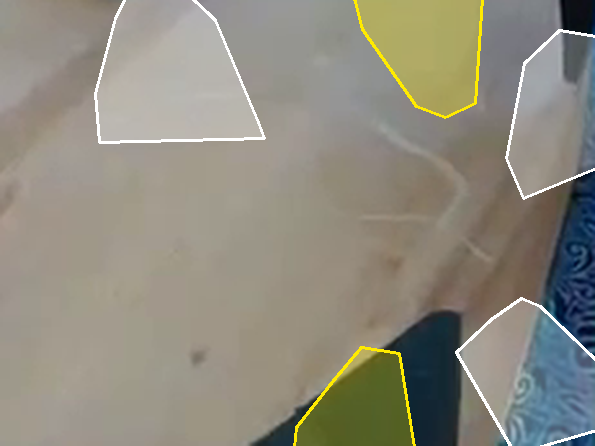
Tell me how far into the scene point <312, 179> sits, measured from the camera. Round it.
0.19 m

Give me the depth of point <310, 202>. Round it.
0.18 m

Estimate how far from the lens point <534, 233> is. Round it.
0.17 m

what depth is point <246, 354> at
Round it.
0.16 m

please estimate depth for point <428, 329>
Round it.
0.10 m

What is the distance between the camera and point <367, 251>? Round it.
0.17 m

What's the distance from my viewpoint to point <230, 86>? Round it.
0.21 m

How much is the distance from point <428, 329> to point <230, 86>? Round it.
0.12 m

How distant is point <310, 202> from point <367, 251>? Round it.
0.02 m

